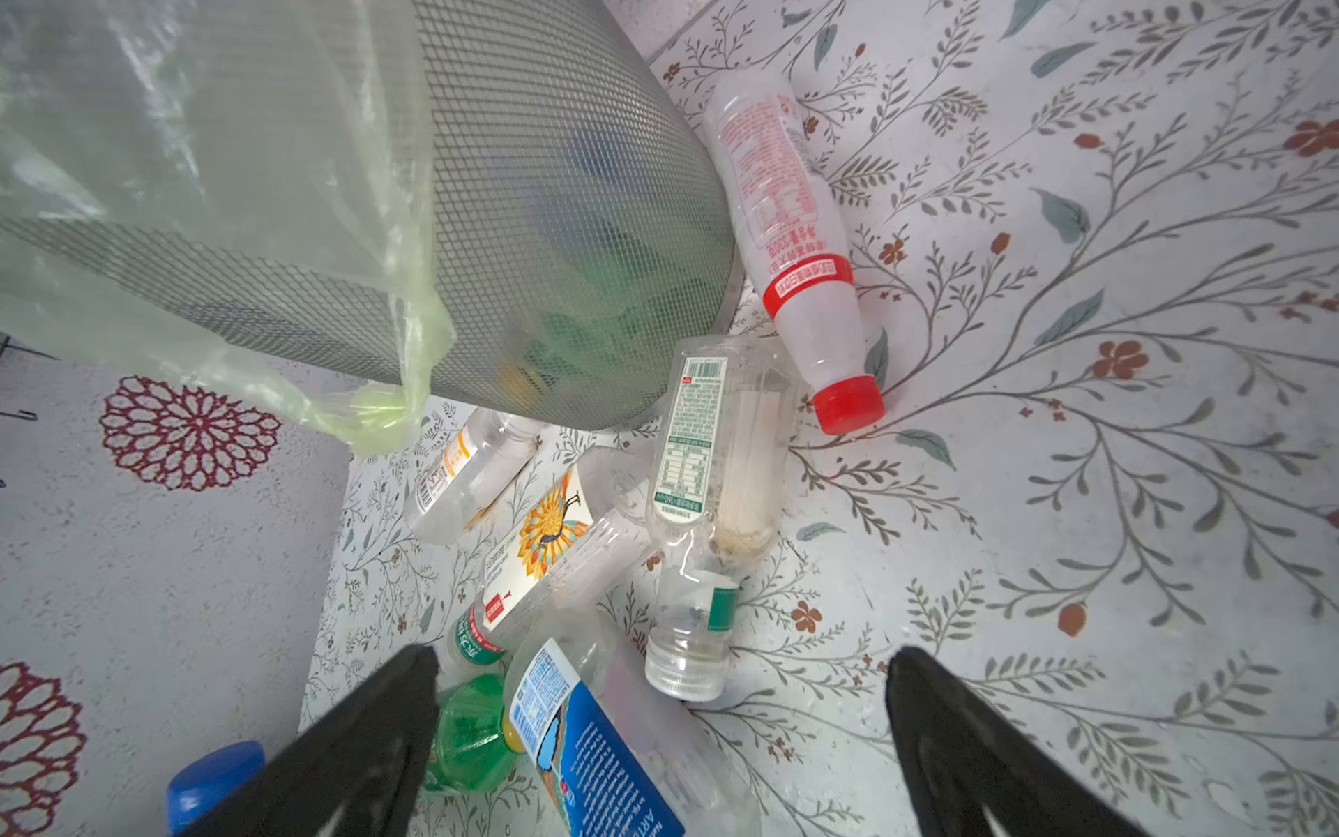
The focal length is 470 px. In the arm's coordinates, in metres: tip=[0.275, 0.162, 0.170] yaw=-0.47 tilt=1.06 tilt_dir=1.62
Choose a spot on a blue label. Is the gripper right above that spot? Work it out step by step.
Blue label: at (607, 797)
Going straight down, the gripper lands at: (895, 641)
Offset right in the picture: about -0.105 m
Offset up in the picture: about -0.056 m
Picture right, in the arm's axes = (cos(yaw), sin(yaw)) = (cos(-0.47), sin(-0.47)) = (0.892, -0.453)
Picture up, in the arm's axes = (-sin(yaw), cos(yaw)) = (0.453, 0.892)
Move = offset right * picture right + offset up * picture up = -0.105 * (0.892, -0.453) + (-0.056) * (0.453, 0.892) = (-0.119, -0.002) m
New position = tip + move = (0.275, 0.162) + (-0.119, -0.002) = (0.156, 0.160) m
Length of the move = sqrt((-0.119)^2 + (-0.002)^2) = 0.119 m
Lined up (within 0.02 m)? 0.119 >= 0.02, so no
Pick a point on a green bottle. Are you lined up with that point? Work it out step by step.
Green bottle: at (476, 742)
Going straight down, the gripper lands at: (895, 641)
Offset right in the picture: about -0.237 m
Offset up in the picture: about -0.057 m
Picture right, in the arm's axes = (cos(yaw), sin(yaw)) = (cos(-0.47), sin(-0.47)) = (0.892, -0.453)
Picture up, in the arm's axes = (-sin(yaw), cos(yaw)) = (0.453, 0.892)
Move = offset right * picture right + offset up * picture up = -0.237 * (0.892, -0.453) + (-0.057) * (0.453, 0.892) = (-0.237, 0.057) m
New position = tip + move = (0.275, 0.162) + (-0.237, 0.057) = (0.038, 0.219) m
Length of the move = sqrt((-0.237)^2 + 0.057^2) = 0.244 m
Lined up (within 0.02 m)? 0.244 >= 0.02, so no
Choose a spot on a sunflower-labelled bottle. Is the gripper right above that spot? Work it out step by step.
Sunflower-labelled bottle: at (579, 538)
Going straight down, the gripper lands at: (895, 641)
Offset right in the picture: about -0.131 m
Offset up in the picture: about 0.047 m
Picture right, in the arm's axes = (cos(yaw), sin(yaw)) = (cos(-0.47), sin(-0.47)) = (0.892, -0.453)
Picture up, in the arm's axes = (-sin(yaw), cos(yaw)) = (0.453, 0.892)
Move = offset right * picture right + offset up * picture up = -0.131 * (0.892, -0.453) + 0.047 * (0.453, 0.892) = (-0.096, 0.101) m
New position = tip + move = (0.275, 0.162) + (-0.096, 0.101) = (0.179, 0.263) m
Length of the move = sqrt((-0.096)^2 + 0.101^2) = 0.139 m
Lined up (within 0.02 m)? 0.139 >= 0.02, so no
